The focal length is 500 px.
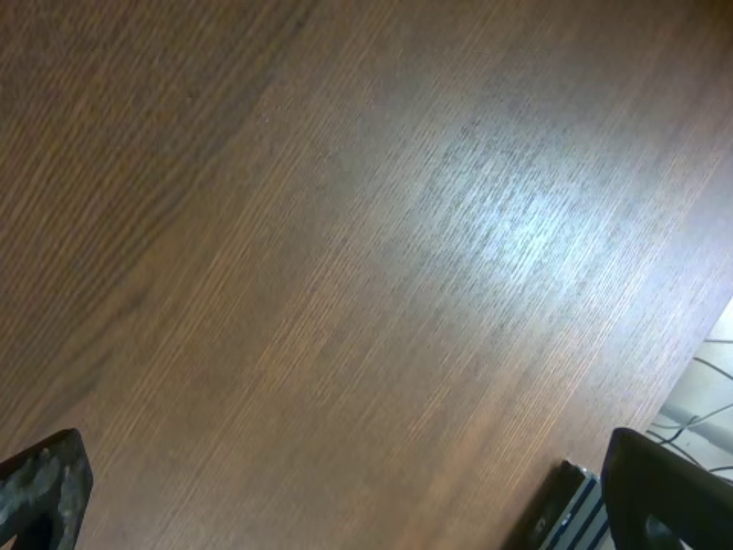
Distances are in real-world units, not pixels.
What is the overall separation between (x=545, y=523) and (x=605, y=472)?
329 millimetres

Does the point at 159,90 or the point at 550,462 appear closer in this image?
the point at 159,90

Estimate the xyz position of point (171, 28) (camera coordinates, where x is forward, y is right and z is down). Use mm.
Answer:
(219, -88, -111)

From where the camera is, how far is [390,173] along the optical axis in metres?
0.27

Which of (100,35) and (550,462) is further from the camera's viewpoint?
(550,462)

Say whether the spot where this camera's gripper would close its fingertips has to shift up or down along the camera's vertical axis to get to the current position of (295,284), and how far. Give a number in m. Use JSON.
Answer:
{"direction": "up", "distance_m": 0.029}

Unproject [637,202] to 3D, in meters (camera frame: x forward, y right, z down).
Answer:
(0.339, 0.183, -0.049)

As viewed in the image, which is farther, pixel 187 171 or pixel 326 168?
pixel 326 168

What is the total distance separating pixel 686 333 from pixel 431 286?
230 mm

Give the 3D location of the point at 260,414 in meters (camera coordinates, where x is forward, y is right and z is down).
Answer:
(0.279, -0.060, 0.079)

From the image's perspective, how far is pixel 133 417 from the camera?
10.02 inches

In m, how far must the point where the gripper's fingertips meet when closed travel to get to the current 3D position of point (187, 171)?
0.18

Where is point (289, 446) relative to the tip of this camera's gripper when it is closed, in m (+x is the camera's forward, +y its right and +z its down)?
(0.196, -0.042, 0.067)

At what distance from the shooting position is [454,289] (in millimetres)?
305

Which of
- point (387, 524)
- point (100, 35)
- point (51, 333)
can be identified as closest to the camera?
point (100, 35)

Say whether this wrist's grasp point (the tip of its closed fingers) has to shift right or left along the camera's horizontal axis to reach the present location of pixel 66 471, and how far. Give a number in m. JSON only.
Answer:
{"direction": "left", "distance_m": 0.047}

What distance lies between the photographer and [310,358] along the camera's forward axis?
0.926 feet

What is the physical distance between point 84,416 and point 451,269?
215 millimetres

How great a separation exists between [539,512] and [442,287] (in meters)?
0.20

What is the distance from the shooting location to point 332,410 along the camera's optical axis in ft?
0.97

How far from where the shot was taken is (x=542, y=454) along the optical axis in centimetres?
36.6

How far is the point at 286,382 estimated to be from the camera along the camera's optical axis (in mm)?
280

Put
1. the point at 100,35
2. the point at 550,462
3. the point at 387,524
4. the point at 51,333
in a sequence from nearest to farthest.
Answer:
the point at 100,35 < the point at 51,333 < the point at 387,524 < the point at 550,462

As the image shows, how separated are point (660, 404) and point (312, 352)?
0.965 ft

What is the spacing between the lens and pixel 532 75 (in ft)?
0.94

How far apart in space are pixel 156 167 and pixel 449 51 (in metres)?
0.16

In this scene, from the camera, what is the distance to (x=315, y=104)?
0.25 metres
